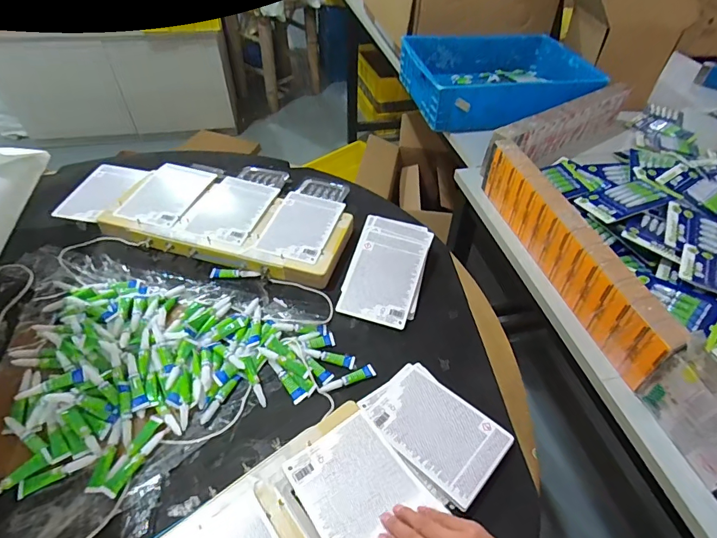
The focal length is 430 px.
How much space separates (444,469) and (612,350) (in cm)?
33.3

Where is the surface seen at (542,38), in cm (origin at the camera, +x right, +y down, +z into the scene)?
(59.1, -73.4, 132.4)

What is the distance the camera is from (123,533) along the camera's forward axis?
48.3 cm

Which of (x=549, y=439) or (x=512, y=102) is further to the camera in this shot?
(x=549, y=439)

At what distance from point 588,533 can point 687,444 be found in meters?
0.853

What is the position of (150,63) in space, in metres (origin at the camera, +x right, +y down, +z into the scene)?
(-1.035, -1.028, 2.217)

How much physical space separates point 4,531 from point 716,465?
0.820 metres

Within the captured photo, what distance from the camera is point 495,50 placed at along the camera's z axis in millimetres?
1327

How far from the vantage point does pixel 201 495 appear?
51.8 cm

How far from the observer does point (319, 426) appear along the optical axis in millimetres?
542

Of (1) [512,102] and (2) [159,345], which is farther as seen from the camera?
(1) [512,102]

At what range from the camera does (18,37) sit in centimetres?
199.8

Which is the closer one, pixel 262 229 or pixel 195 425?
pixel 195 425

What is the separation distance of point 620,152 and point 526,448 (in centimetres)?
84.4

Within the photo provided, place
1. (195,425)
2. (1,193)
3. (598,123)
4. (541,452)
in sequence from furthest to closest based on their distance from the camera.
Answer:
(541,452) → (598,123) → (1,193) → (195,425)

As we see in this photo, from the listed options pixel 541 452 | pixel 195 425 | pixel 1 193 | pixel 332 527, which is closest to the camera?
pixel 332 527

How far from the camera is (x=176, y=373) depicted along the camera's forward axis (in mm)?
589

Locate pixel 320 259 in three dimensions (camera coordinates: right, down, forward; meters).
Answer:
(-0.062, -0.016, 0.731)

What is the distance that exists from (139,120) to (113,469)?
2317 mm

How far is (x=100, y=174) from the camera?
0.920 m

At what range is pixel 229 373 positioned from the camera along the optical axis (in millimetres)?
607

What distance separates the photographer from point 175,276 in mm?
741

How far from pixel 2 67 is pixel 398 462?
8.650ft
